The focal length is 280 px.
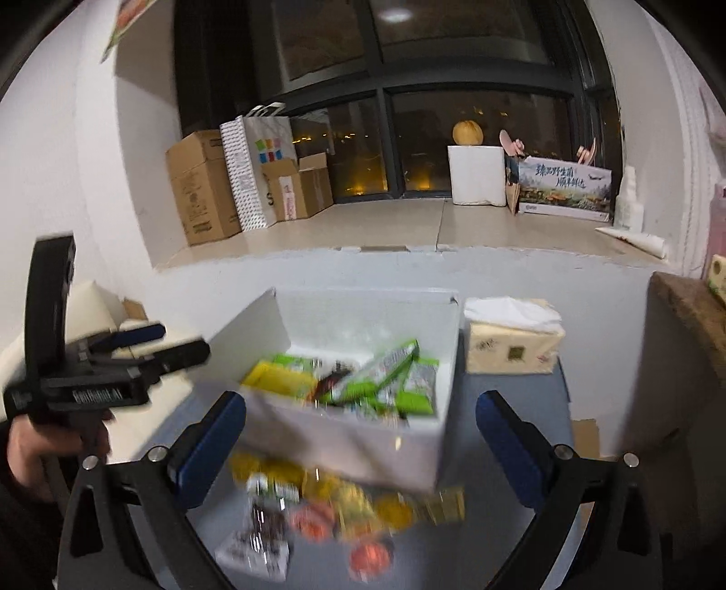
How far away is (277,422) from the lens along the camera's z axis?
237 mm

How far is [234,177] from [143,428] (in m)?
0.878

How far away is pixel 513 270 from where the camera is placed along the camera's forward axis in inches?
16.89

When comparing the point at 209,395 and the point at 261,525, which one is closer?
the point at 261,525

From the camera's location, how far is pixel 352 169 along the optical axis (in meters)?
0.966

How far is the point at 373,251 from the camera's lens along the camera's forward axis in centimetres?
50.6

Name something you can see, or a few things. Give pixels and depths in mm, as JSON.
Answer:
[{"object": "tissue pack", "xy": [513, 341], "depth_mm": 315}, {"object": "loose snacks", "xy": [340, 504], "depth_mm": 217}]

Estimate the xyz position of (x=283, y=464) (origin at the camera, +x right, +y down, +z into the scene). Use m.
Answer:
(-0.082, 0.167, 0.268)

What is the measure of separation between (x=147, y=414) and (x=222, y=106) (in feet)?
4.246

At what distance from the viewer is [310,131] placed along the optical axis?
3.026 feet

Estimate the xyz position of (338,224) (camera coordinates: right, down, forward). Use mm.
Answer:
(-52, -233, 704)

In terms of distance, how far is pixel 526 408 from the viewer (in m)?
0.294

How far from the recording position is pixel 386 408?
11.48 inches

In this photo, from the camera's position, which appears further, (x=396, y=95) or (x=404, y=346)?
(x=396, y=95)

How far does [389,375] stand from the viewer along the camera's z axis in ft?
1.040

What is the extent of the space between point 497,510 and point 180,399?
36.40 inches

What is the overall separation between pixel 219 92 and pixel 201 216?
2.192ft

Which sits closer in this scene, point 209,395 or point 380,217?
point 209,395
